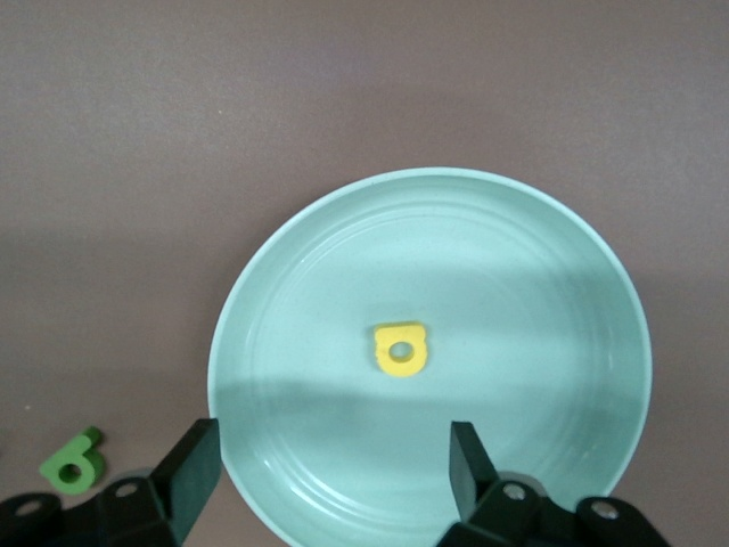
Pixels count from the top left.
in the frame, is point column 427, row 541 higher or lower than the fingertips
lower

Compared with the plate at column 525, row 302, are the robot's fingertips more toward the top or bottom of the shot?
bottom

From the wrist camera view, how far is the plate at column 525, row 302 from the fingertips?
10.8 cm

